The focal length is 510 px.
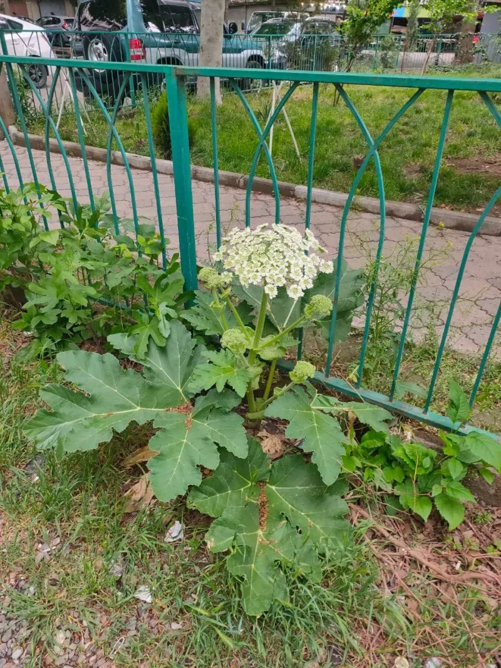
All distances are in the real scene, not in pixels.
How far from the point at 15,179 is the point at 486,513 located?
627cm

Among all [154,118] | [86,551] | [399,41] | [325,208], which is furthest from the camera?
[399,41]

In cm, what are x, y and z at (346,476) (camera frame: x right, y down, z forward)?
(39, 59, 212)

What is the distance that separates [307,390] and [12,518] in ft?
4.26

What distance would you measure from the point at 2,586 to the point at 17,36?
1216cm

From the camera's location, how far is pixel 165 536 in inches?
78.5

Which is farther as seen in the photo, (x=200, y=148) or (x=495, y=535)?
(x=200, y=148)

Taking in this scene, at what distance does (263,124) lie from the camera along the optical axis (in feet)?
22.5

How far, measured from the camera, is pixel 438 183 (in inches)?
219

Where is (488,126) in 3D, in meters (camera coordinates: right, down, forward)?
(3.58, -3.12, 7.73)

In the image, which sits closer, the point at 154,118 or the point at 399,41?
the point at 154,118

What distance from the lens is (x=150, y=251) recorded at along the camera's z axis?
2561mm

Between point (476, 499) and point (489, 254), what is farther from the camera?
point (489, 254)

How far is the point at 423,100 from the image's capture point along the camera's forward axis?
10.0 m

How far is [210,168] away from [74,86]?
369cm

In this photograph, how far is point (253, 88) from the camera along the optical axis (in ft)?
35.0

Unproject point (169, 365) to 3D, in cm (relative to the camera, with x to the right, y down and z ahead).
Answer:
(-35, 14, 224)

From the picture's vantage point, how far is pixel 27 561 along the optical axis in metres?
1.91

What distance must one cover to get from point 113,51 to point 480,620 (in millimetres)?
10620

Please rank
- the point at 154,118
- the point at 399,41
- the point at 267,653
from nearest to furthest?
the point at 267,653, the point at 154,118, the point at 399,41

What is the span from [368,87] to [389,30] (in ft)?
70.2

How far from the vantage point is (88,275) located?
8.84ft

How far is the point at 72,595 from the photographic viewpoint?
179cm
